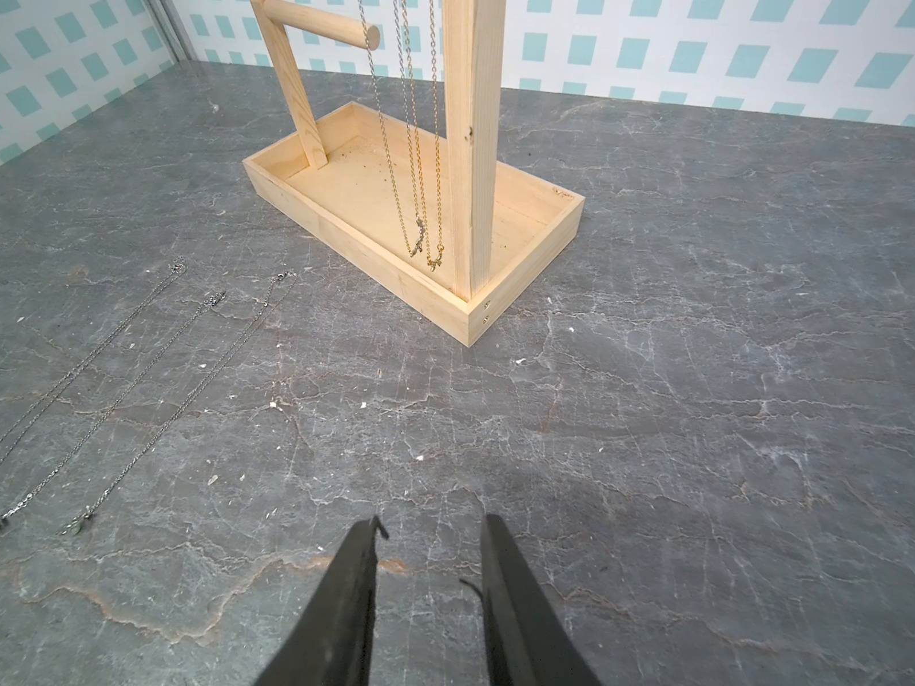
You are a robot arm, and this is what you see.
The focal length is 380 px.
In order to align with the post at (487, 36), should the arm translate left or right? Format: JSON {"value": "right"}
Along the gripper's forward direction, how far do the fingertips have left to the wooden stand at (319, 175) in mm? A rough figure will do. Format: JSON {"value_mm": 402}
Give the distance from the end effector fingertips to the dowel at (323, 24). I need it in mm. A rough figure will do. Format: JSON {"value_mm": 349}
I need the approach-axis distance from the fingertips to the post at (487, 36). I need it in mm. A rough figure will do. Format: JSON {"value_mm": 138}
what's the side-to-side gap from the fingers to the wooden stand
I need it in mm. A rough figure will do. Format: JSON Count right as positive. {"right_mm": -127}
